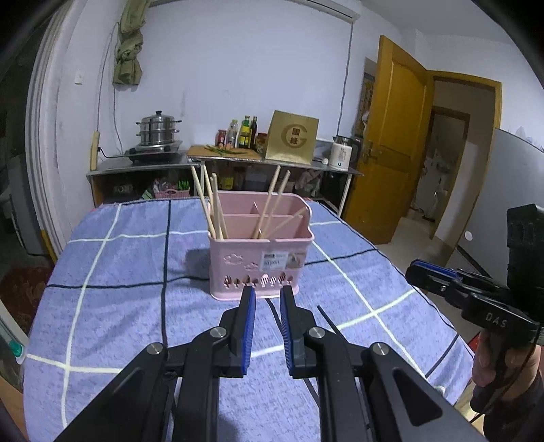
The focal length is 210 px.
The range from the camera to the steamer pot seen at x=158, y=131 is 101.6 cm.
The white kettle seen at x=342, y=153 is at a depth of 126.7 cm.
From the steamer pot seen at x=158, y=131 to the surface at x=289, y=121 it is 79.1 cm.
The depth of the pink utensil holder seen at x=260, y=252 is 27.9 cm.
The thin dark stick seen at x=328, y=321 sits 29.9 cm from the camera.
From the lens, the gold box seen at x=292, y=139 is about 115.2 cm away.
For the blue checked cloth seen at x=119, y=272 versus the yellow door seen at x=391, y=136, the deeper object is the yellow door.
